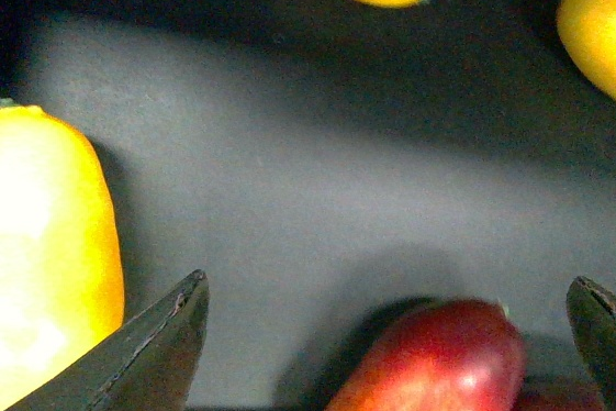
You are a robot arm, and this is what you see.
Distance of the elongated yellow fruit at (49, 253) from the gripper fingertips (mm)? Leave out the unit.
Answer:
116
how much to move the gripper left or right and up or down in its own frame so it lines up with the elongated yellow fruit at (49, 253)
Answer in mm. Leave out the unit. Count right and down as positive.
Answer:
(-108, 20)
